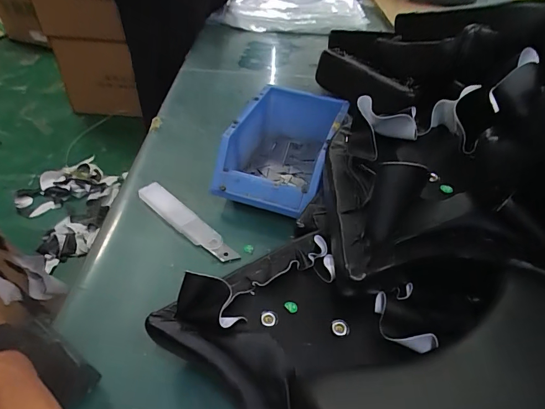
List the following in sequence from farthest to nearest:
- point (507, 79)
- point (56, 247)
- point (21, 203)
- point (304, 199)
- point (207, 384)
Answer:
point (21, 203) → point (56, 247) → point (304, 199) → point (207, 384) → point (507, 79)

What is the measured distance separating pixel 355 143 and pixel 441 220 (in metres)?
0.110

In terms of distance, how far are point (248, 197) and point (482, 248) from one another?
238 millimetres

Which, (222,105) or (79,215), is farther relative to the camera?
(79,215)

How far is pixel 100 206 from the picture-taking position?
1.437 meters

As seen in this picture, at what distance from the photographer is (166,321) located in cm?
28.7

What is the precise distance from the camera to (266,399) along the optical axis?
0.806ft

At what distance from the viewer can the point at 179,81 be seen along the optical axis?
67.0 cm

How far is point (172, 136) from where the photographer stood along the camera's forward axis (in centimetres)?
56.0

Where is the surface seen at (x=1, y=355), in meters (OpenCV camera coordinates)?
(-0.165, 0.092, 0.235)

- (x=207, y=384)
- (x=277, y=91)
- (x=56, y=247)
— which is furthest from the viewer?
(x=56, y=247)

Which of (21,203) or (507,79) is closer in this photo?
(507,79)

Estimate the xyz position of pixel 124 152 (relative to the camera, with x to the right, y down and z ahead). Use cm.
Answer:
(-61.3, -21.4, 160.0)

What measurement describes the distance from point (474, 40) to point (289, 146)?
0.258 metres

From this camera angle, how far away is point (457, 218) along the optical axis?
0.279 meters

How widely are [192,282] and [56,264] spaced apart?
118.0 centimetres

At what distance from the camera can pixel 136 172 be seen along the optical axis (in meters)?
0.490

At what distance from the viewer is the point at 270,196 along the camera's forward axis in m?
0.419

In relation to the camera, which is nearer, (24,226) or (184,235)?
(184,235)

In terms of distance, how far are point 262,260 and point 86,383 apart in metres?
0.161

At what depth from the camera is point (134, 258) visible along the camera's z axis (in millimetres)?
412

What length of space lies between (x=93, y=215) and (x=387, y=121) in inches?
52.33

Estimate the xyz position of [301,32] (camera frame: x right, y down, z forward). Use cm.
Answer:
(6.3, -37.7, 84.8)
